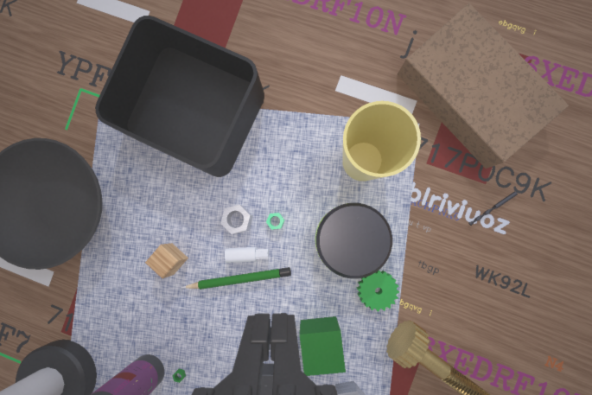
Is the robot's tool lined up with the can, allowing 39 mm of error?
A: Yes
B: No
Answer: B
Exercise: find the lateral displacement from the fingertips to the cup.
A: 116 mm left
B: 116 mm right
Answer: B
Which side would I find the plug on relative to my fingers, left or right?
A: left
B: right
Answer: A
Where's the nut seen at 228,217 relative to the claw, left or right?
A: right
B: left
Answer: B
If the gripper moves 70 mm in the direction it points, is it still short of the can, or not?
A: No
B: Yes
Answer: B
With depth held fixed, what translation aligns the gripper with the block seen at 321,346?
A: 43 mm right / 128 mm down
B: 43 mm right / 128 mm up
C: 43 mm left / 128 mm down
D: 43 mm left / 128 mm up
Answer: A
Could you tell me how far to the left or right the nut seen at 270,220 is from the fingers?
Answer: 14 mm left.
